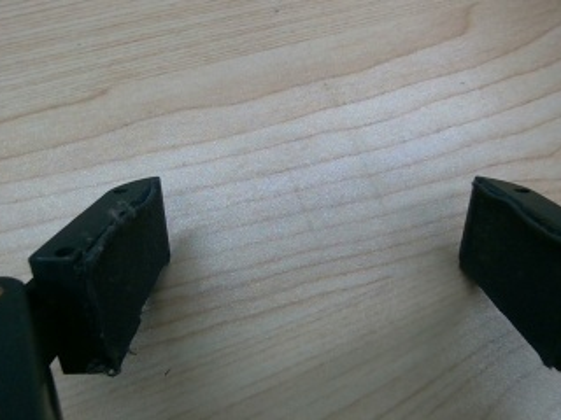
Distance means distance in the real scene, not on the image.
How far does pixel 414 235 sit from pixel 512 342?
34mm

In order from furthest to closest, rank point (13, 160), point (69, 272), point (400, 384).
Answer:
point (13, 160) > point (400, 384) > point (69, 272)

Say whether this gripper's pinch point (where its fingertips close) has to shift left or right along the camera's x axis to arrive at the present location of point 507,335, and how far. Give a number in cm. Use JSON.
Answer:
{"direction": "right", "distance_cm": 4.3}

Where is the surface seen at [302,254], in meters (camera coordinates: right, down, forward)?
(0.006, 0.012, 0.100)

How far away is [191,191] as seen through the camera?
0.354 ft

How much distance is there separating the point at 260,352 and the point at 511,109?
0.106m

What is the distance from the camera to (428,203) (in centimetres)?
10.6

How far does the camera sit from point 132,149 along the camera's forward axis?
11.4cm

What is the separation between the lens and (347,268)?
3.88 inches

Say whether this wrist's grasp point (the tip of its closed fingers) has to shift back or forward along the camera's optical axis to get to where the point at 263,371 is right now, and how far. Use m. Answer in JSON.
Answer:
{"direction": "back", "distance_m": 0.023}

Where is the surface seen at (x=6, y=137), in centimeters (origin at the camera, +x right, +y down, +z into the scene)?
(-8.3, -2.2, 11.6)

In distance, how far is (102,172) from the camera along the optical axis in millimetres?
110

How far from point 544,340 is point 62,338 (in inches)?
3.33

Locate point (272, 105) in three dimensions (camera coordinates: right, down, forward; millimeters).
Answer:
(-2, -33, 120)

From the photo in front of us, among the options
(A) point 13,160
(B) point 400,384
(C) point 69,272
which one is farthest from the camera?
(A) point 13,160

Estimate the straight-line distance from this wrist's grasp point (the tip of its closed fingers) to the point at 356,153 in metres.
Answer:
0.022

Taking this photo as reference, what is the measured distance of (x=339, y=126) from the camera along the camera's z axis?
0.117m

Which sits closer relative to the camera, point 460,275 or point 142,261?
point 142,261

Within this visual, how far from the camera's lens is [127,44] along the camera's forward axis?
13.2cm

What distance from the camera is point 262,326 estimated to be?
0.093 meters

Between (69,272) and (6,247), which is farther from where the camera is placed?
(6,247)

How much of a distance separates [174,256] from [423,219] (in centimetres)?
6.8

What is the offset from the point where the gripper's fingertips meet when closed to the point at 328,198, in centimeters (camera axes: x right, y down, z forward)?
(0.1, -0.5, -0.5)

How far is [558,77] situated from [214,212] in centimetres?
12.1

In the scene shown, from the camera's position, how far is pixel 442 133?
0.115 m

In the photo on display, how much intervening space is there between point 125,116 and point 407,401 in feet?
0.364

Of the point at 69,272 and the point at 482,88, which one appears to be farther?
the point at 482,88
